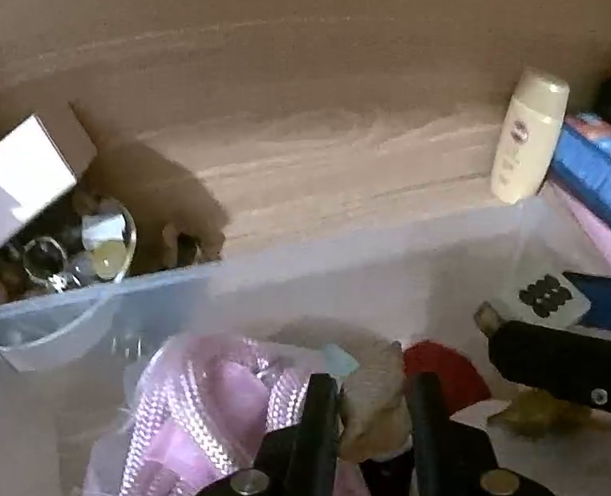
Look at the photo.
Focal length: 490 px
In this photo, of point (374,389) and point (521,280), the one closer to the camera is point (374,389).
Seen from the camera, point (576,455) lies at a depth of 0.129 metres.
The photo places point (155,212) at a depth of 0.286 metres.
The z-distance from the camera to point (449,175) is 0.356 metres.
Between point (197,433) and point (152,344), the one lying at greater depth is point (152,344).
